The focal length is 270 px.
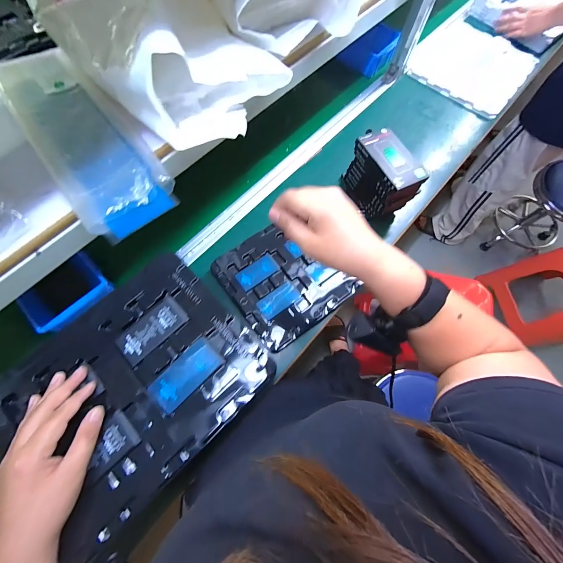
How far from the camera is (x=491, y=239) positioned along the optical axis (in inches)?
56.44

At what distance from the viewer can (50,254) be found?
14.11 inches

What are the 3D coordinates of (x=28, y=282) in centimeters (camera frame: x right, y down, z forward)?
(-33.6, 0.1, 35.7)

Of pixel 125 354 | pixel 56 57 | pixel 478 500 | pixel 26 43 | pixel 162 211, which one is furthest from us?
pixel 26 43

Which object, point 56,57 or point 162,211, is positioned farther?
point 56,57

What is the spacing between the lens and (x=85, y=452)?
10.65 inches

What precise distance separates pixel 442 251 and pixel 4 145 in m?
1.731

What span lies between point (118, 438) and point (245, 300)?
283mm

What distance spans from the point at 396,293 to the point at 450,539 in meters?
0.178

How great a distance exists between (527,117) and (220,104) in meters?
1.077

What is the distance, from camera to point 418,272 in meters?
0.268

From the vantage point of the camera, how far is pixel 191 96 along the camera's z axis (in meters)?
0.404

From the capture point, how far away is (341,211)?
0.835 ft

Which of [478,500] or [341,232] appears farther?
[341,232]

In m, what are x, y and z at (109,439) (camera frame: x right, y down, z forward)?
(-0.190, 0.174, 0.296)

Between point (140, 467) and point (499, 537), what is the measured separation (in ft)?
1.031

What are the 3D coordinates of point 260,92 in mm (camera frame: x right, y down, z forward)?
(-33, -305, 432)

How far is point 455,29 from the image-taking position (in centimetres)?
93.7

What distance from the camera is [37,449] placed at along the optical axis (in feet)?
0.812

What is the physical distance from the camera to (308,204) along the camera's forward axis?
0.250 metres

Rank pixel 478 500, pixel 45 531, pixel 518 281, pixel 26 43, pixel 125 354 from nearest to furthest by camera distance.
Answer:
pixel 478 500 → pixel 45 531 → pixel 125 354 → pixel 26 43 → pixel 518 281

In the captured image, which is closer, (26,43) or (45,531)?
(45,531)

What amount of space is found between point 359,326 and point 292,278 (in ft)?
0.869
